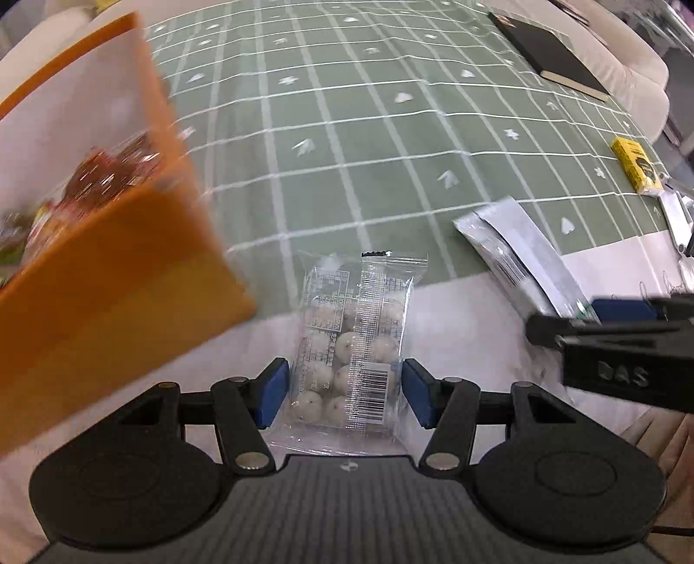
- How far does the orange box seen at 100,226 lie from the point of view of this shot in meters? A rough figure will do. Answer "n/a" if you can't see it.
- The orange box seen at 100,226 sits 0.06 metres from the camera.
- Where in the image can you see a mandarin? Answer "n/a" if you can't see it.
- n/a
